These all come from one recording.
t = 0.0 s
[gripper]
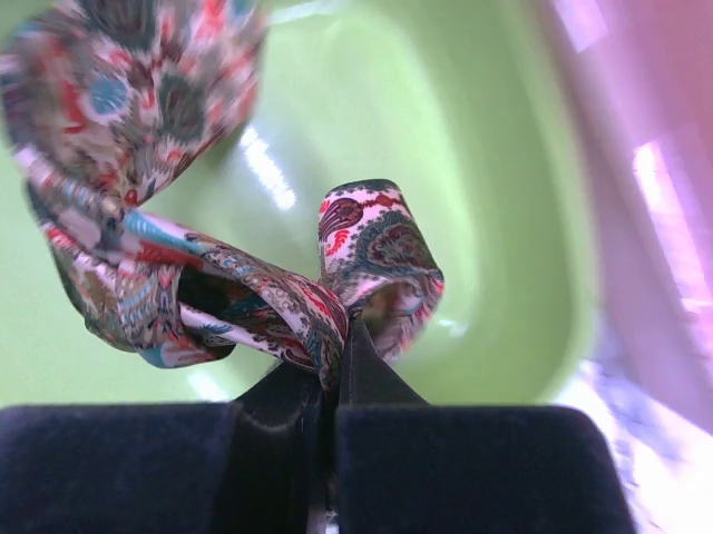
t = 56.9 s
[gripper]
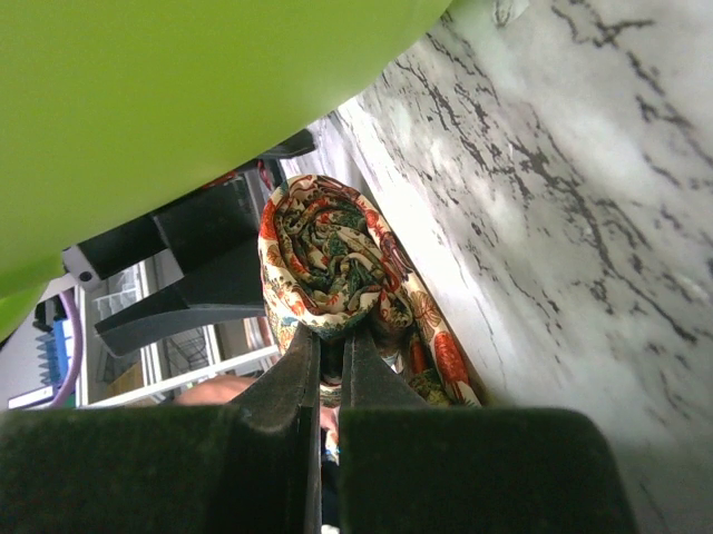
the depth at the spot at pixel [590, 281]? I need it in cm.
5.6

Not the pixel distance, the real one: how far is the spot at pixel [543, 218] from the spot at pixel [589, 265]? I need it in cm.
1.0

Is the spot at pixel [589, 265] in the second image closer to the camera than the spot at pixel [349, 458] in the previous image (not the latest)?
no

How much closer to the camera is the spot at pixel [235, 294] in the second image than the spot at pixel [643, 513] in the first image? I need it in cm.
12.1

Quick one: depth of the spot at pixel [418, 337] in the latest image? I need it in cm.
12.3

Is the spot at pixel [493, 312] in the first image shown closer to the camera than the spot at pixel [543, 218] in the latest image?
no

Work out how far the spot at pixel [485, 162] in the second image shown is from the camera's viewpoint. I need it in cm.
7.1

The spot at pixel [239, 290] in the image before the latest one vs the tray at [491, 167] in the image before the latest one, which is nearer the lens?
spot at pixel [239, 290] in the image before the latest one

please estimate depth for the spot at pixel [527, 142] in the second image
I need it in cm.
5.9

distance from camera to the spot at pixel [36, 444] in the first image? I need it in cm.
3.2

